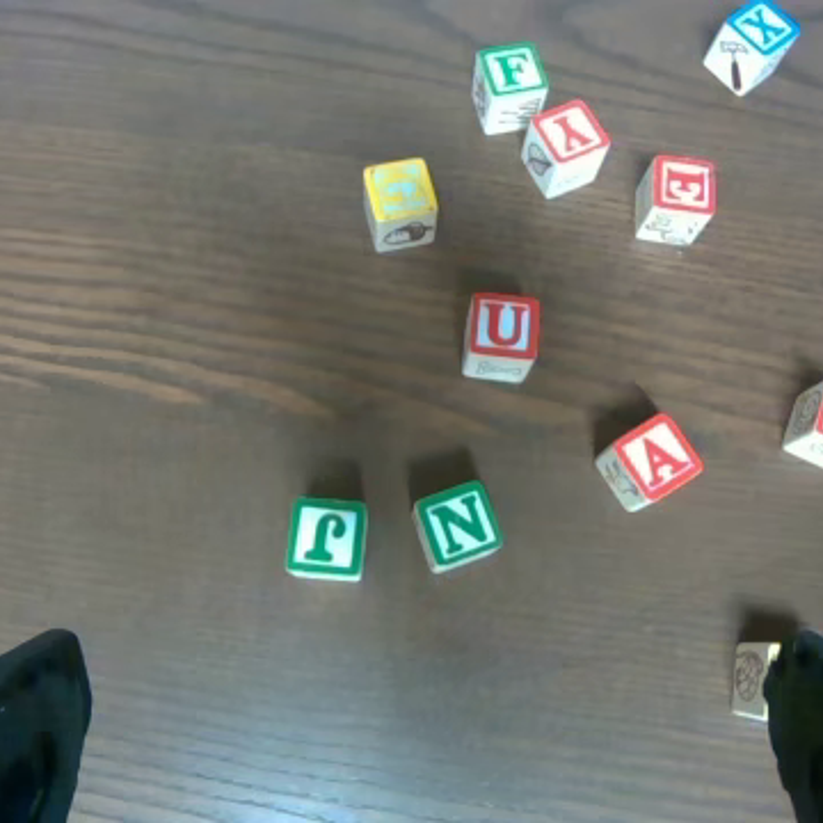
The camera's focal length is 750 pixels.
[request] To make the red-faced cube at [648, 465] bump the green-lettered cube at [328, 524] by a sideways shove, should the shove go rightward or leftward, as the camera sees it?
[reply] leftward
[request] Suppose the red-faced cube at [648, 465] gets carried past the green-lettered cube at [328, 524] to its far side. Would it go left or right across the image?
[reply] left
